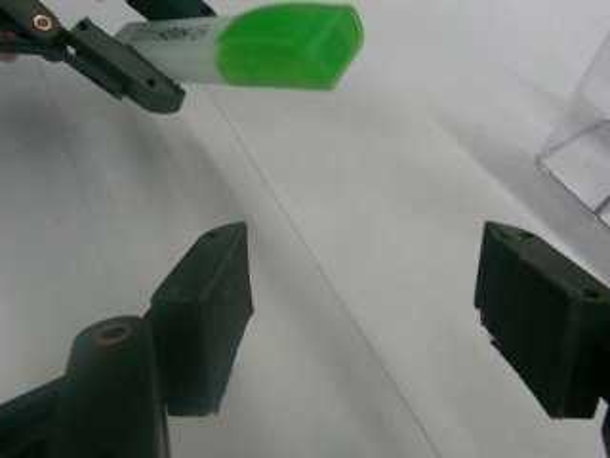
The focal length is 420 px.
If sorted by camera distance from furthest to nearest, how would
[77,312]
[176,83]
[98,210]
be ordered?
[98,210], [77,312], [176,83]

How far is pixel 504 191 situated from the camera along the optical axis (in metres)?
0.21

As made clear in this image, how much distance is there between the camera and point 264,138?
247mm

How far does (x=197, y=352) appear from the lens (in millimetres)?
69

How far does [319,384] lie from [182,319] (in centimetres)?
12.3

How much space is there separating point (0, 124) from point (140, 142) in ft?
0.32

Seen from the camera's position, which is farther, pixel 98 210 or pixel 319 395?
pixel 98 210

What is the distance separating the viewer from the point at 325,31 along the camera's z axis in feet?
0.36

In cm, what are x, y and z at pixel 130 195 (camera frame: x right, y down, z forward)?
(-9.7, -1.9, 23.6)

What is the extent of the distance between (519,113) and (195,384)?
0.24m

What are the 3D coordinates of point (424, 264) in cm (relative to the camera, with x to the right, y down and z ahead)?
(5.7, 1.7, 19.6)

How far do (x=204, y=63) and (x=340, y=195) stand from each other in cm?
10.8

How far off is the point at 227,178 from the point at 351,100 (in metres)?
0.09

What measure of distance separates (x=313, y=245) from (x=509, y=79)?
0.534ft

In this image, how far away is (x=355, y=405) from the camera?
170mm

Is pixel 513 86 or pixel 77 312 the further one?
pixel 513 86

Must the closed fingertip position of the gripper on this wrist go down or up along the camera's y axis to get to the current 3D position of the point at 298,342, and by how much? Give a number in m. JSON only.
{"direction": "down", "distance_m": 0.044}

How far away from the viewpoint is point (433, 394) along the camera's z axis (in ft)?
0.55

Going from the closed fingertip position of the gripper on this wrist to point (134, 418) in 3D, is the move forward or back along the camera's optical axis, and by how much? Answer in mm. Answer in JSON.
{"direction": "back", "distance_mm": 63}

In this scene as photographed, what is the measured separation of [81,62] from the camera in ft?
0.49

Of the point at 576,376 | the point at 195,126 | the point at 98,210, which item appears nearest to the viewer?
the point at 576,376

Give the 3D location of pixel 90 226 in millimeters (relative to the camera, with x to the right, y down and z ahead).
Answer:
(-115, -2, 228)

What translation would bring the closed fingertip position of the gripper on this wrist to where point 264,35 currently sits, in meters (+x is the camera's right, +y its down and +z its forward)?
(-0.026, -0.060, 0.003)

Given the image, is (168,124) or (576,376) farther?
(168,124)

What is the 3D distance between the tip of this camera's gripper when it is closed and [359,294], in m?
0.09

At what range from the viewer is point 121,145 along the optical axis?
25.5 centimetres

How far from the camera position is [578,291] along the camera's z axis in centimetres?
6.6
